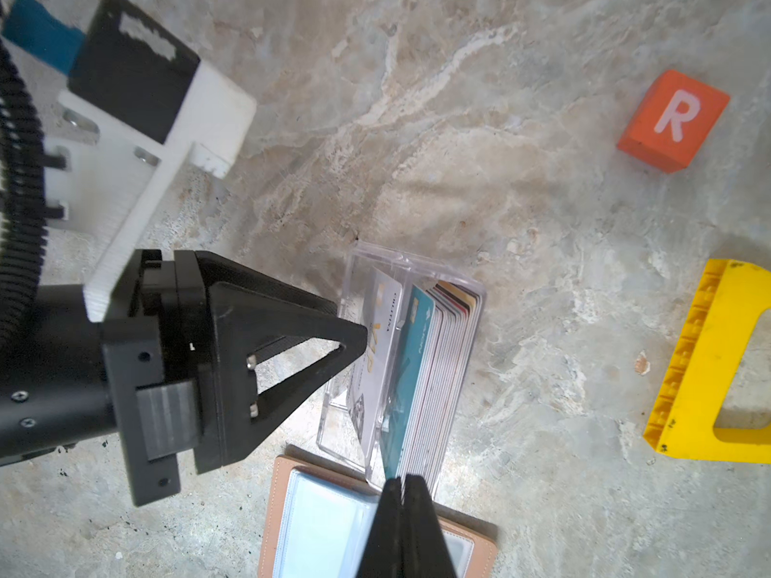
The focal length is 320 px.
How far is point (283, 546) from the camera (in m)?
0.251
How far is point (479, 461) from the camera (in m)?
0.208
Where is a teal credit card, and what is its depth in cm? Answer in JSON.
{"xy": [418, 321], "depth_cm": 14.1}
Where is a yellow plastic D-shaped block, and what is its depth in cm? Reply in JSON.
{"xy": [682, 434], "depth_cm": 16.5}
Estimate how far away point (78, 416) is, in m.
0.115
